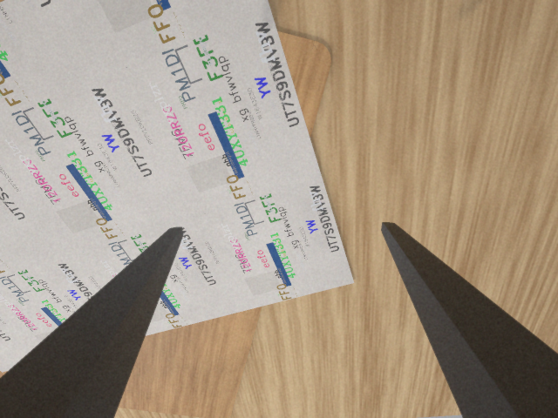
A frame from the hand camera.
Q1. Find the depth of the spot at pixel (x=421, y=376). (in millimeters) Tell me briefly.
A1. About 279 millimeters from the camera.

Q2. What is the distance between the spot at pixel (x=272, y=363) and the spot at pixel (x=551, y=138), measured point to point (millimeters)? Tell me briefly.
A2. About 243 millimeters, straight-line.

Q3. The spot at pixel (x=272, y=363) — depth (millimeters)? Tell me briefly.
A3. 269 millimeters, roughly.

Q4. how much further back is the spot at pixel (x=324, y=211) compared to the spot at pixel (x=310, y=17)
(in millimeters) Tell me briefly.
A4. The gap is 48 millimeters.

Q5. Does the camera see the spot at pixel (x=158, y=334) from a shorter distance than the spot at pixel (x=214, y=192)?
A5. No

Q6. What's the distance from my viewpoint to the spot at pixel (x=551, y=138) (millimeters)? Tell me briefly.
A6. The camera is 176 millimeters from the spot at pixel (x=551, y=138).

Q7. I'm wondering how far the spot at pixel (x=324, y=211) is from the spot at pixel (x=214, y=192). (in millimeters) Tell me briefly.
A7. approx 66 millimeters

